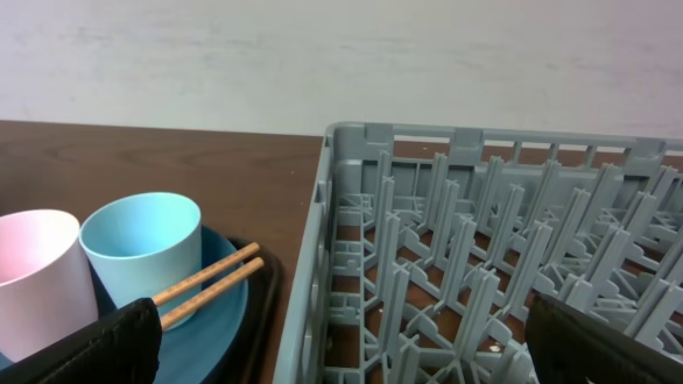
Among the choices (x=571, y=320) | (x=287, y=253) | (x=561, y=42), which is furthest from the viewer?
(x=561, y=42)

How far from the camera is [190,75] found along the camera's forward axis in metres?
0.567

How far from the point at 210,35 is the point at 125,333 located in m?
0.542

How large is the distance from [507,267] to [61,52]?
678 millimetres

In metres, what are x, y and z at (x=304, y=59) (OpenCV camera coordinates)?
(-0.053, -0.192, 0.546)

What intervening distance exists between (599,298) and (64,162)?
62.6 cm

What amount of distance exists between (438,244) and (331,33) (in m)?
0.341

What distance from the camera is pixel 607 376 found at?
0.228ft

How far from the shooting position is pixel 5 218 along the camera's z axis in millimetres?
246

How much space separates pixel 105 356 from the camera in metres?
0.073

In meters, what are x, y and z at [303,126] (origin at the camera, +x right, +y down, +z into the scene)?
(-0.060, -0.104, 0.597)

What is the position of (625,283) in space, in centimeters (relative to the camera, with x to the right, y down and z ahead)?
(24.6, 7.9, 32.9)

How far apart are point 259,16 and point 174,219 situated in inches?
14.09

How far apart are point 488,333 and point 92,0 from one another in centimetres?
64.2

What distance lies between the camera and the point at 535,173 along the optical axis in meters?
0.392

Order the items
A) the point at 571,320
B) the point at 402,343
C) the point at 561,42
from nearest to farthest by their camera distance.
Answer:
the point at 571,320
the point at 402,343
the point at 561,42

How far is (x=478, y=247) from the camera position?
1.240 ft

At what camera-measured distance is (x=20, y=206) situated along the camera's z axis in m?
0.410

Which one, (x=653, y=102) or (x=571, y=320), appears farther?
(x=653, y=102)

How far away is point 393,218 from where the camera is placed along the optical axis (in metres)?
0.264

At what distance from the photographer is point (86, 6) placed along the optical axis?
52.6cm

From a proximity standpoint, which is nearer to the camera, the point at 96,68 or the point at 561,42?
the point at 561,42

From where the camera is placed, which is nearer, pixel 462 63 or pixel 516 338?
pixel 516 338
